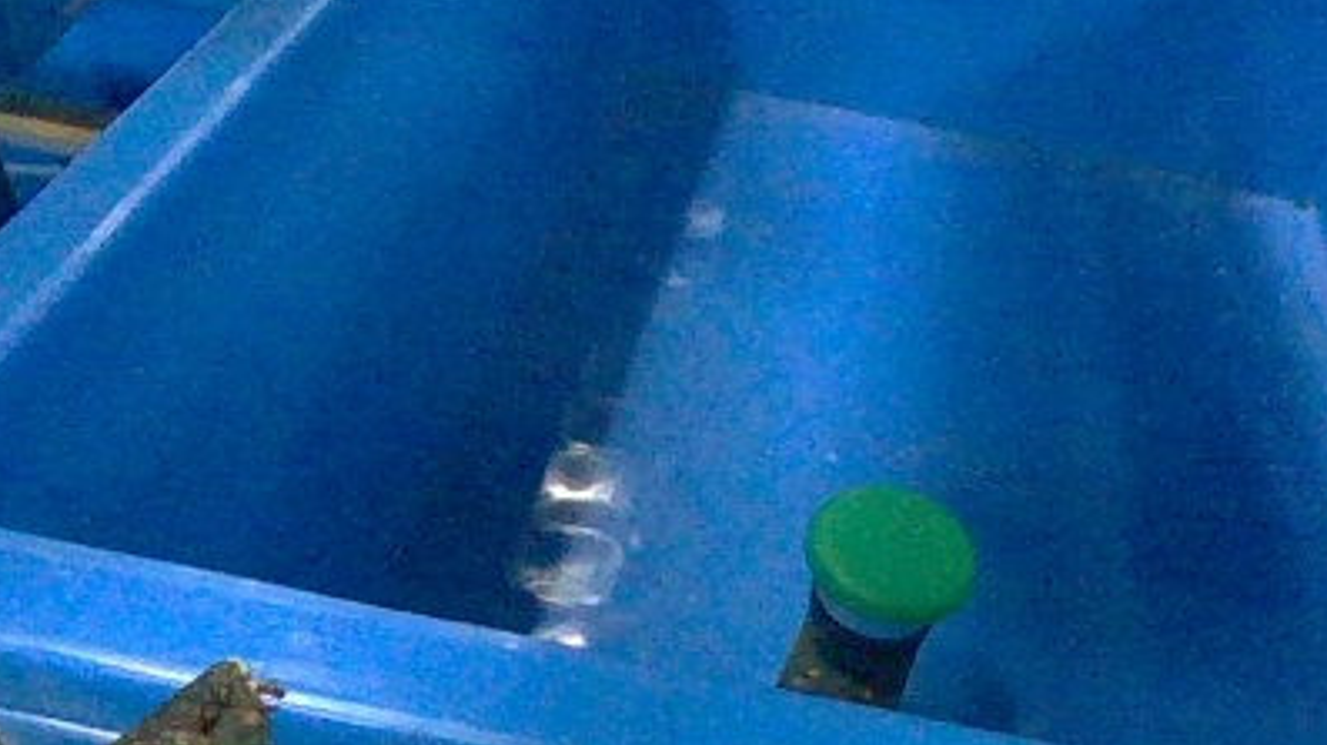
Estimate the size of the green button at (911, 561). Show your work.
Actual size ≈ 3.8 cm
Edges: (807, 531), (974, 579)
Size in pixels = √((974 - 807)² + (579 - 531)²) = 174 px
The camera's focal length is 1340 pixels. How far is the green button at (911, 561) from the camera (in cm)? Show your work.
Distance = focal length × actual size / size in pixels = 1340 × 3.8 / 174 = 29.3 cm
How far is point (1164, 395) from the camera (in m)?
0.489
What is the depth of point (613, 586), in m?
0.393
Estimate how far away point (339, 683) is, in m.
0.147
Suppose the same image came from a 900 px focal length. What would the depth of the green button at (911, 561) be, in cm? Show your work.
Distance = focal length × actual size / size in pixels = 900 × 3.8 / 174 = 19.7 cm
